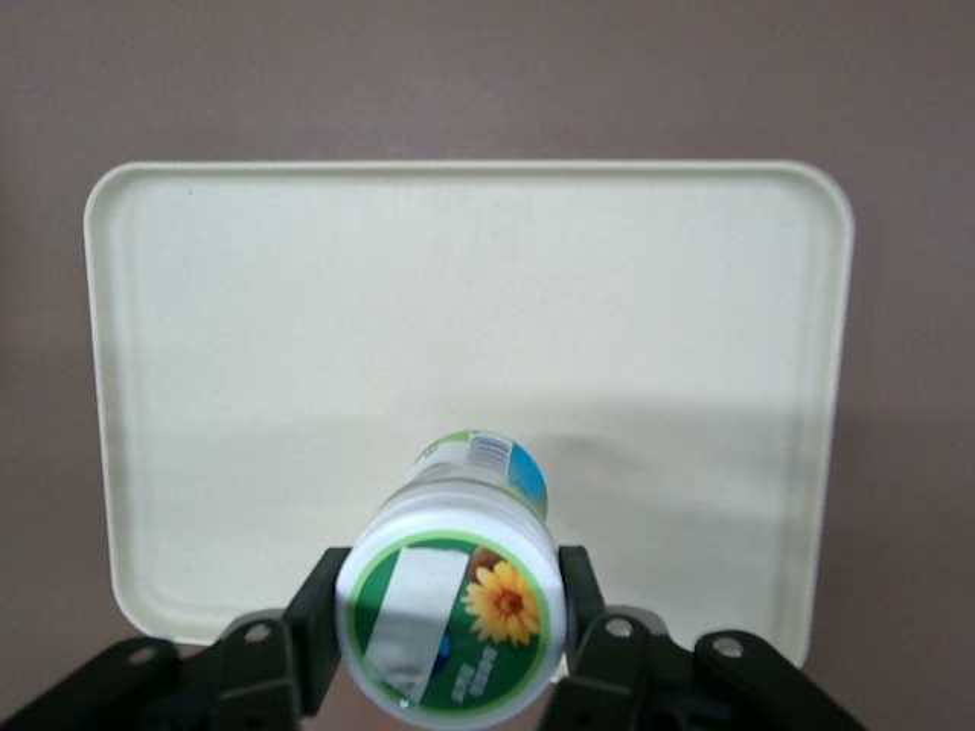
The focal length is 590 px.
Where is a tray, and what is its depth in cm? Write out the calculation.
Pixel: (302, 320)
Endpoints: (98, 389), (832, 413)
Apparent size = sqrt((832 - 98)^2 + (413 - 389)^2) = 734 px
True size ≈ 38.9 cm
Depth = focal length * true size / apparent size = 590 * 38.9 / 734 = 31.3 cm
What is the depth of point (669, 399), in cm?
29.5
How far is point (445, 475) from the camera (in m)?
0.156
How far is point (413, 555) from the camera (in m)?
0.132
